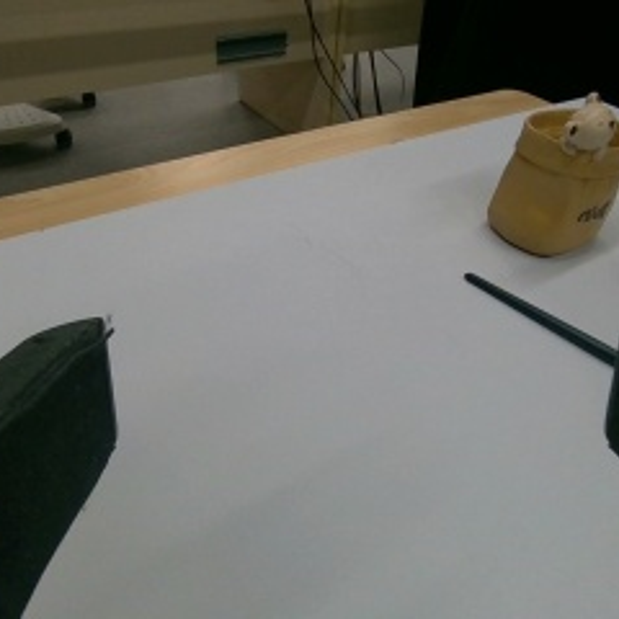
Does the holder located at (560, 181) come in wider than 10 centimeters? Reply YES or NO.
NO
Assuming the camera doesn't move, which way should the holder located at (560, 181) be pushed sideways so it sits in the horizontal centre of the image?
left
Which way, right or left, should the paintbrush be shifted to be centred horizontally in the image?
left
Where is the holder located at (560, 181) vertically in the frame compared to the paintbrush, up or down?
up
